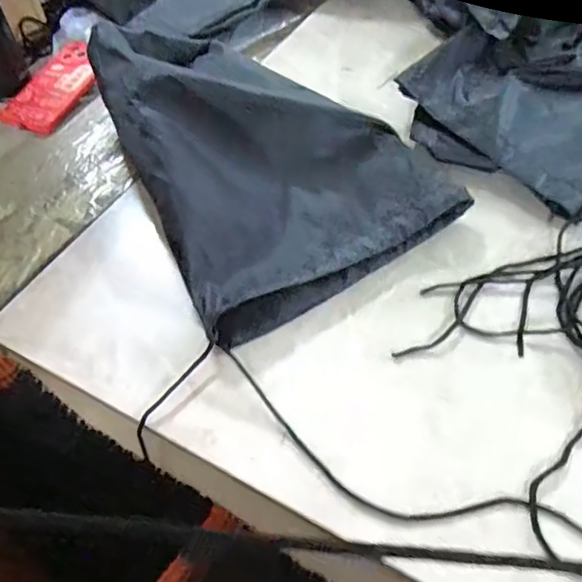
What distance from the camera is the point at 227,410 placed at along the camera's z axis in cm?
39.7

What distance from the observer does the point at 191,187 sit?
1.586 ft

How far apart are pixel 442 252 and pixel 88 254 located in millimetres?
329

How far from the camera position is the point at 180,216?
0.473 meters

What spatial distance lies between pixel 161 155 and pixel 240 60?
0.203m

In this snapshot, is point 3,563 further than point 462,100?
Yes

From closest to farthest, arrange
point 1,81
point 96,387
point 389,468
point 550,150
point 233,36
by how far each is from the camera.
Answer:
point 389,468, point 96,387, point 550,150, point 1,81, point 233,36

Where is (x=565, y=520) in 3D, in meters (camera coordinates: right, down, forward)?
(0.180, 0.151, 0.346)

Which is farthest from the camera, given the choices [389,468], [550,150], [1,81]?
[1,81]

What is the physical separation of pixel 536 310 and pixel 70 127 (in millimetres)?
547

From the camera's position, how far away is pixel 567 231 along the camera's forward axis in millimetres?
482

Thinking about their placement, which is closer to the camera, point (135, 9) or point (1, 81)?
point (1, 81)

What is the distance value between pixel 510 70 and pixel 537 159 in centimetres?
11.6

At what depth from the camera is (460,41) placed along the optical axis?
0.595 m

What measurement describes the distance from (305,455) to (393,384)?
88mm

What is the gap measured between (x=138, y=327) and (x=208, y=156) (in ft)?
0.565

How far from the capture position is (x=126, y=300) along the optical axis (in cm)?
45.9

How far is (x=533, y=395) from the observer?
0.397m

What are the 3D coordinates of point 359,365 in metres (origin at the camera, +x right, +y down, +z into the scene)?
(0.054, 0.059, 0.417)

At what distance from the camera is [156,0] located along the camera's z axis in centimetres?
74.1

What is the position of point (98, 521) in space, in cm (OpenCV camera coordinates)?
(-26.3, 31.5, 72.1)

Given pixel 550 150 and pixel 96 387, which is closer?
pixel 96 387

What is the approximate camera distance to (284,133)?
1.660 ft
